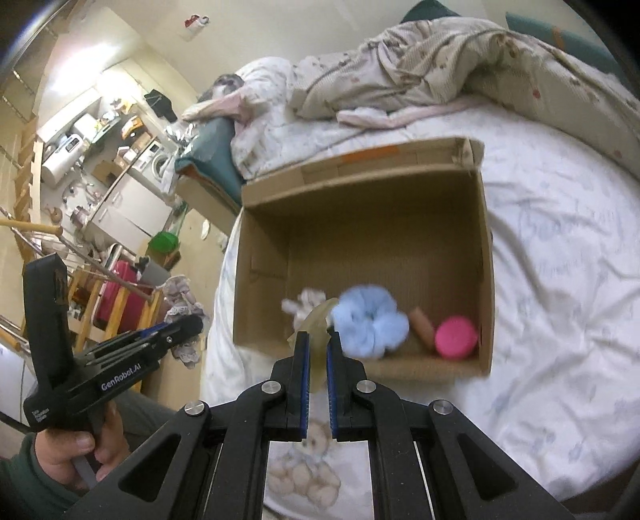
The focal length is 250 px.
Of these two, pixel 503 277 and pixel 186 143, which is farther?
pixel 186 143

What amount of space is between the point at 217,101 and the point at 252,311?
71.1 cm

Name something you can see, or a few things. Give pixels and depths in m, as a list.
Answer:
- box [360, 236]: 0.331 m

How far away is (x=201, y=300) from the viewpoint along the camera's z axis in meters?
1.374

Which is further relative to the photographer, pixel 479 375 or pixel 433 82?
pixel 433 82

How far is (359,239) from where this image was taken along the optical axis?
0.333m

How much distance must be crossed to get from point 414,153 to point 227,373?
0.480m

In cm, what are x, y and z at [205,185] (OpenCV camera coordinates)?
(-31.7, -25.8, 60.8)

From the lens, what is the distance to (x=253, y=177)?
66.8 centimetres

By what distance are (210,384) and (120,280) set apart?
4.289 feet

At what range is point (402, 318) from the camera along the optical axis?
0.825 ft

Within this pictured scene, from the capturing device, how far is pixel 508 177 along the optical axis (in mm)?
287

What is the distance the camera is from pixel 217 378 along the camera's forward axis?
0.387 m

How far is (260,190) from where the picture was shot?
339 mm

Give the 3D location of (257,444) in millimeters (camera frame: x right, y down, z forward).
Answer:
(-17, 46, 55)

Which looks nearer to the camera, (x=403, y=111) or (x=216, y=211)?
(x=403, y=111)

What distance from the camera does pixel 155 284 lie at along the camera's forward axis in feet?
5.213

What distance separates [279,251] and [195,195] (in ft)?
2.445
